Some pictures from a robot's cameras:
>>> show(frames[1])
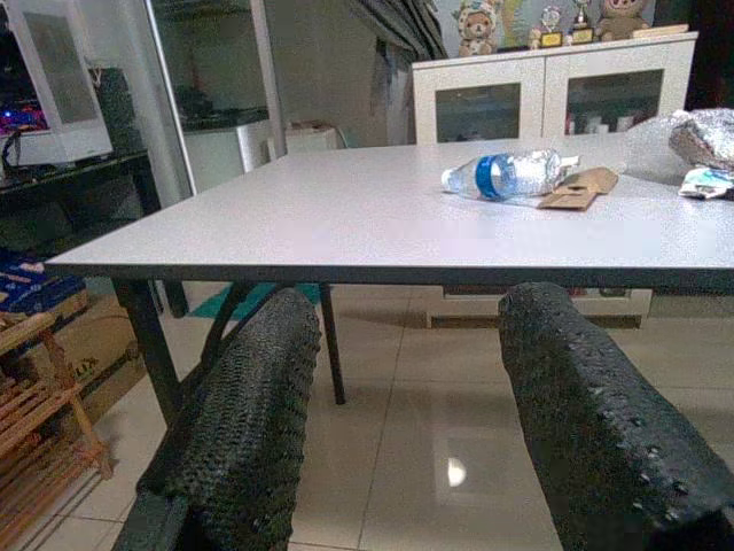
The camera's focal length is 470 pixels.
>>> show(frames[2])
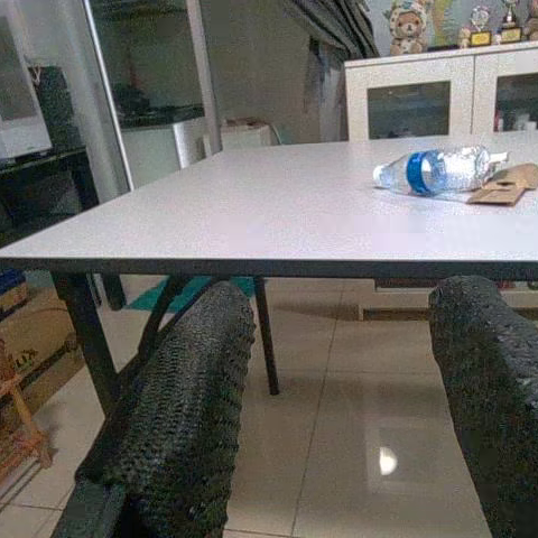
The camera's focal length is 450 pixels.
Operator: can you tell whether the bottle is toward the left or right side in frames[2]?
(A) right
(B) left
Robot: (A)
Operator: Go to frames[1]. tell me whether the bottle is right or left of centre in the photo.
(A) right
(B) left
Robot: (A)
